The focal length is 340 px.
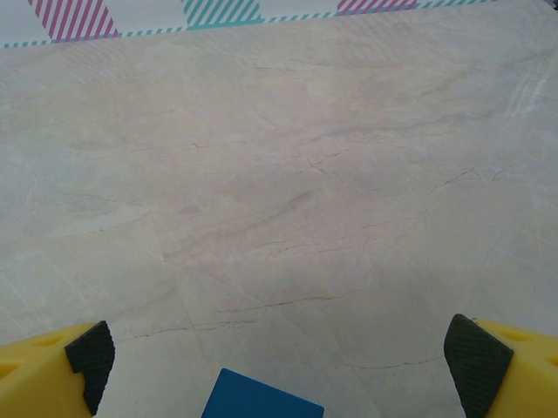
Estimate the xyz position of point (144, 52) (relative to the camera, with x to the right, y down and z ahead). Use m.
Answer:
(-0.136, -0.164, 0.353)

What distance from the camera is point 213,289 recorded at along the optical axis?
0.587ft

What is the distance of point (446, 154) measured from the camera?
0.223 m

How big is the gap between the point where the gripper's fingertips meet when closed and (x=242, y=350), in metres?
0.073

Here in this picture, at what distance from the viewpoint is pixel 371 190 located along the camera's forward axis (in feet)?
0.688

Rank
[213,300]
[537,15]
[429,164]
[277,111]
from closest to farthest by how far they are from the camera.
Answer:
[213,300] → [429,164] → [277,111] → [537,15]

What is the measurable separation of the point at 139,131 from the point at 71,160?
5.5 cm

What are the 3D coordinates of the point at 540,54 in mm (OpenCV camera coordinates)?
(221, -130, 283)

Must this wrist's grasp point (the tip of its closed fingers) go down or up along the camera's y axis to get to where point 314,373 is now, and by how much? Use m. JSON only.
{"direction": "down", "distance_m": 0.036}

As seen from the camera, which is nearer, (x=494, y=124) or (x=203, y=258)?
(x=203, y=258)

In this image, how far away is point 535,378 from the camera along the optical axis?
0.063 m

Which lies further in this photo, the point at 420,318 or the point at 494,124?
the point at 494,124

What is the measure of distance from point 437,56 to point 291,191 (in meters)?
0.197

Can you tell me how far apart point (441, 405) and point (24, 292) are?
215 mm

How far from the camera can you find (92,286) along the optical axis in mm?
187

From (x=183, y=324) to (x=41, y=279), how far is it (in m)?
0.093

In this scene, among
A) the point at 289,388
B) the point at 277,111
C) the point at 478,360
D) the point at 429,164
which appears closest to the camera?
the point at 478,360

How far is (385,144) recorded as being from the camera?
233 millimetres

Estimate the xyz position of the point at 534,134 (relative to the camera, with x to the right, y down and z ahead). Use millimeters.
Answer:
(173, -51, 226)

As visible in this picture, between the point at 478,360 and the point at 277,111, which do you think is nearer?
the point at 478,360

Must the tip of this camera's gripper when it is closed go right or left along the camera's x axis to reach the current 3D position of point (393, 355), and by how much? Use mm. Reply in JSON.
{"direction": "right", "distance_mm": 51}

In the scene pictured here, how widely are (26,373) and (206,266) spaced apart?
0.408 feet

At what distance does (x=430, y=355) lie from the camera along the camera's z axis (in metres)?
0.149

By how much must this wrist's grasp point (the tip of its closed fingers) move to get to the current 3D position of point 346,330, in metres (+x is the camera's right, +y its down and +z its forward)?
(0.032, 0.021, 0.066)

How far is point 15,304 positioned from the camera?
0.605 ft

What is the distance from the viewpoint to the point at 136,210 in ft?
0.716

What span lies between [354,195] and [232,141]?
0.325 ft
